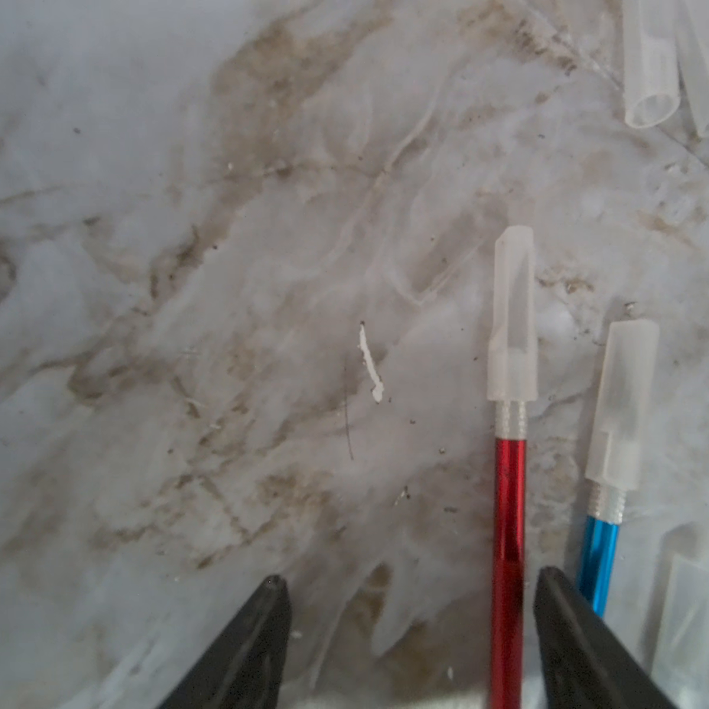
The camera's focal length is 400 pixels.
Q: What is the separation between the fingertips and the translucent white plastic cap at pixel [513, 348] (centimetres)?
A: 6.3 cm.
